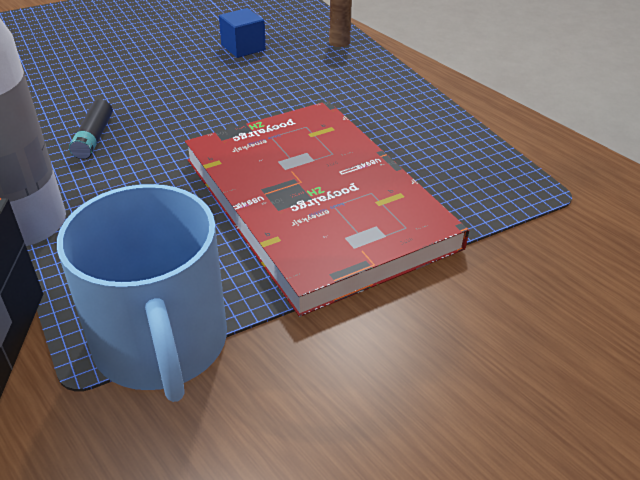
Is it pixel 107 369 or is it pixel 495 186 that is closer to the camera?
pixel 107 369

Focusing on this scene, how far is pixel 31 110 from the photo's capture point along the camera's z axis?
44.3cm

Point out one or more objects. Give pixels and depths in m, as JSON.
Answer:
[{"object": "block", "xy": [242, 32], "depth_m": 0.681}, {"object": "book", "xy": [322, 205], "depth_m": 0.491}]

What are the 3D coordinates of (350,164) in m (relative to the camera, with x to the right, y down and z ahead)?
(0.024, -0.058, 0.528)

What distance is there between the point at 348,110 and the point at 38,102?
0.283m

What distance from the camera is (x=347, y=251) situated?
45.5 cm

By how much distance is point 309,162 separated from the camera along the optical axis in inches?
20.85

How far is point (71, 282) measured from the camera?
0.353 meters

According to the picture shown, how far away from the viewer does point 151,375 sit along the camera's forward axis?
385mm

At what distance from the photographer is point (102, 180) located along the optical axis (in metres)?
0.540

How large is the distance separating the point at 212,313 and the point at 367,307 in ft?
0.360

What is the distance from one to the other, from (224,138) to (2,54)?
187 millimetres

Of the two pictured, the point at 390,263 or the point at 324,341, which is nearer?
the point at 324,341

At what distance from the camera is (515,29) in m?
2.805

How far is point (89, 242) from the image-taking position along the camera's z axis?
15.55 inches

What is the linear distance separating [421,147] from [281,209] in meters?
0.158

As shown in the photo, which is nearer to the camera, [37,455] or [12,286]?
[37,455]

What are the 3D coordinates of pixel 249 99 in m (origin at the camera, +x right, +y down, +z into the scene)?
(-0.065, -0.130, 0.636)
